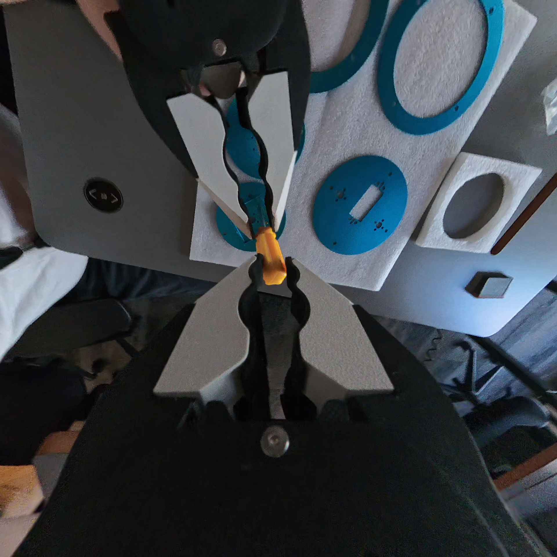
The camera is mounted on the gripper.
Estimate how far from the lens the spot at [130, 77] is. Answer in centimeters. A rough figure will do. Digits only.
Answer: 11
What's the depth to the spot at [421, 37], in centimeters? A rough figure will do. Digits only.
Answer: 21
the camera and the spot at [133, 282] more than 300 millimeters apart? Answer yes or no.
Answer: Yes
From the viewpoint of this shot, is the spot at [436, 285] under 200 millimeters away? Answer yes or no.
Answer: No
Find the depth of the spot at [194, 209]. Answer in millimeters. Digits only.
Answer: 262
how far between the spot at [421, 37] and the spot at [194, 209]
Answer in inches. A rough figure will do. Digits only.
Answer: 11
